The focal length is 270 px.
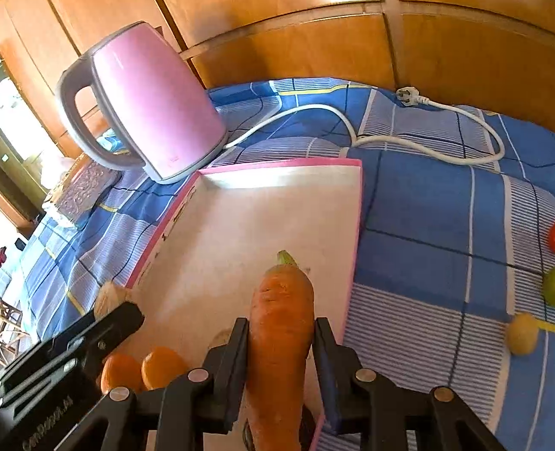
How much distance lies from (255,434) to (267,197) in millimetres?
219

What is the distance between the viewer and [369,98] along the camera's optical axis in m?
0.329

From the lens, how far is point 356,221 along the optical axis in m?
0.182

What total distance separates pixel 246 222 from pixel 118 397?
207 mm

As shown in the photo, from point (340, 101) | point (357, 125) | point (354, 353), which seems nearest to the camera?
point (354, 353)

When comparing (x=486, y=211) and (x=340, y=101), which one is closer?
(x=486, y=211)

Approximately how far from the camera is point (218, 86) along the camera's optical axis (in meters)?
0.478

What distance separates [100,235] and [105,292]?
0.965 ft

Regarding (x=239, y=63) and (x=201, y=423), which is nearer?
(x=201, y=423)

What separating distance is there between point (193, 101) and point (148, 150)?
9.0 centimetres

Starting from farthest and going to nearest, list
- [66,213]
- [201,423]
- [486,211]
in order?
[66,213], [486,211], [201,423]

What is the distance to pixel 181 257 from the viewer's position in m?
0.250

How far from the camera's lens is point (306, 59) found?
0.370 metres

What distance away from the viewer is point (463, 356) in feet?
0.409

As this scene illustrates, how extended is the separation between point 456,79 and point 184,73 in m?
0.384

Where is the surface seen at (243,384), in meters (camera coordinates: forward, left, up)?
(0.087, 0.013, -0.060)

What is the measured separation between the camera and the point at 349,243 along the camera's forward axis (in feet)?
0.669

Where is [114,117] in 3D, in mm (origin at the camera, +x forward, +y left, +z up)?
(279, 211, 149)

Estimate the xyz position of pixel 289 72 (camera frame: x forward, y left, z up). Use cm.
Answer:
(40.2, -1.9, 26.5)

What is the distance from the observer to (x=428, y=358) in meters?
0.133

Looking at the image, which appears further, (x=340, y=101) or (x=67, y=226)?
(x=67, y=226)

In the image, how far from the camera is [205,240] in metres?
0.256

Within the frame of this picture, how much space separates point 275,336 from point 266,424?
3.6 cm
